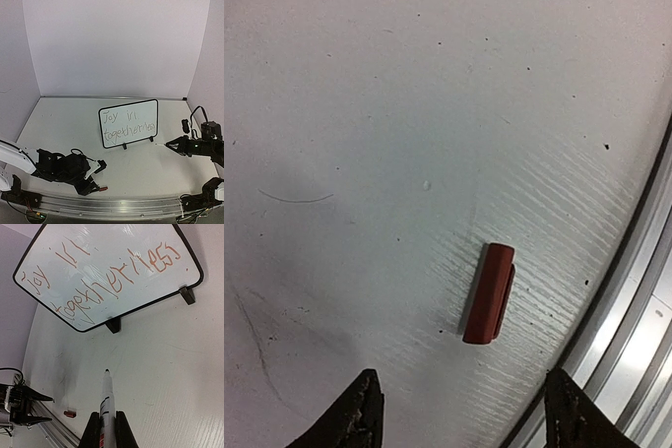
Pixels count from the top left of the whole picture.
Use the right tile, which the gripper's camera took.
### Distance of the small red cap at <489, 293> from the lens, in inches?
5

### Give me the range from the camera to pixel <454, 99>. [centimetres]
15

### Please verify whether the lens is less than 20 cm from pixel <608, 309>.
Yes

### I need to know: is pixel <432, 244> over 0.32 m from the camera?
No

